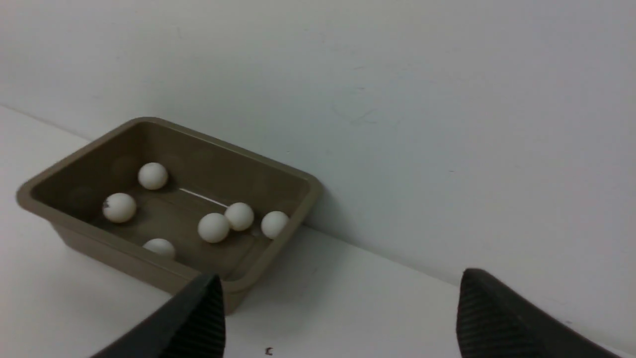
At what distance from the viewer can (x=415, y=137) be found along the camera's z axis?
53.3 centimetres

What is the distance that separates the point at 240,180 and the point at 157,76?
0.183 m

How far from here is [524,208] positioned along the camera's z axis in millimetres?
532

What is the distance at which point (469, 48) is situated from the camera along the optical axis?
1.499ft

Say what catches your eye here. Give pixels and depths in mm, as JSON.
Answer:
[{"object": "bin", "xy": [124, 258], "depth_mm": 502}]

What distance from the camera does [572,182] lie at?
49.4 cm

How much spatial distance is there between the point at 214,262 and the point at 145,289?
88 millimetres

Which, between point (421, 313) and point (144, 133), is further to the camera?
point (144, 133)

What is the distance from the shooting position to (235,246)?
2.019 ft

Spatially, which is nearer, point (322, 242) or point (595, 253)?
point (595, 253)

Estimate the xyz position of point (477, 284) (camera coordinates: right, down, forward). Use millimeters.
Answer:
(34, 22, 103)

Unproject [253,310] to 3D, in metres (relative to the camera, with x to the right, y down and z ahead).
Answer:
(-0.089, 0.147, 0.541)

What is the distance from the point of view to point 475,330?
0.349 ft

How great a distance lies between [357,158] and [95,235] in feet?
1.028

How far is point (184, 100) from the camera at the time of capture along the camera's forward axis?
2.083 feet

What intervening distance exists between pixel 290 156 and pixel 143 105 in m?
0.242

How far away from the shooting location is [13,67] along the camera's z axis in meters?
0.731

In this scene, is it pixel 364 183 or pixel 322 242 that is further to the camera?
pixel 322 242
